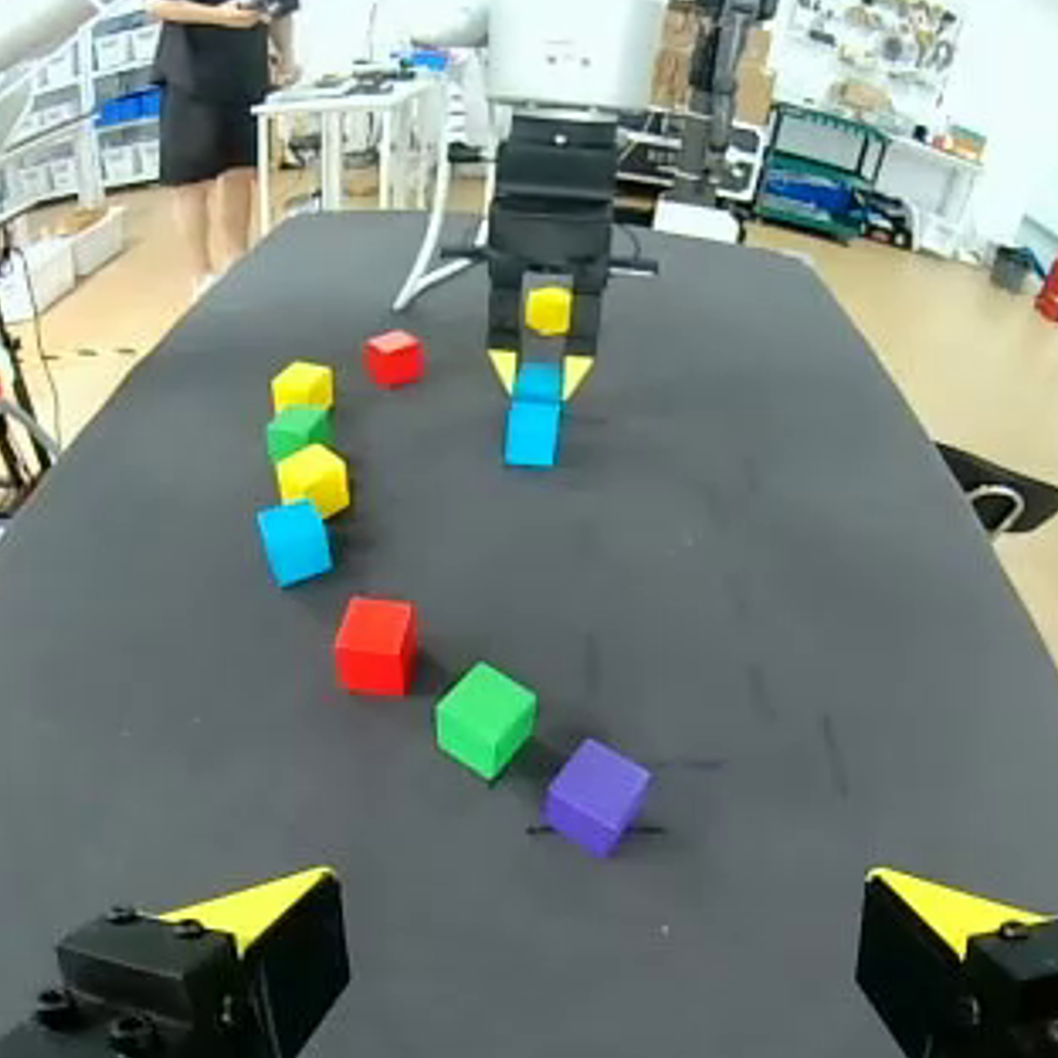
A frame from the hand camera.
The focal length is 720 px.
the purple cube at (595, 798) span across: 3.2 centimetres.
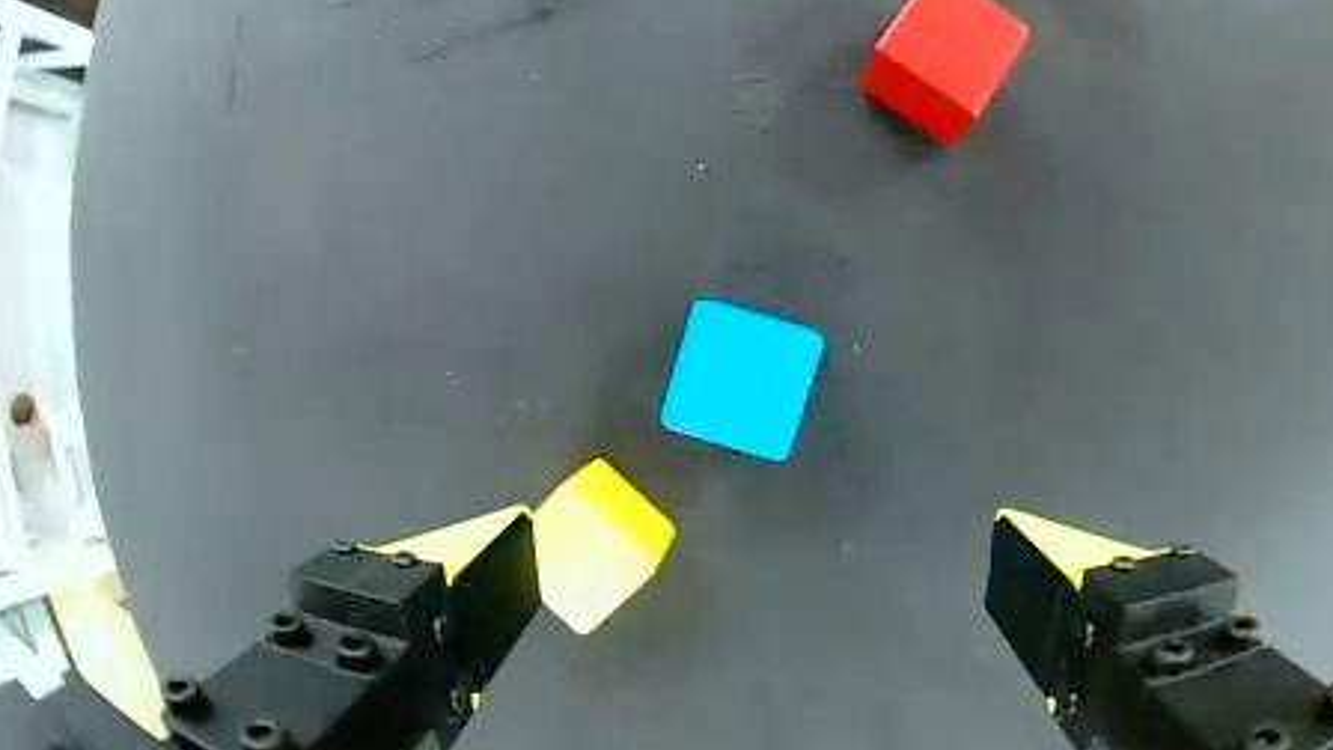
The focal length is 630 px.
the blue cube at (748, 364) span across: 3.0 centimetres.
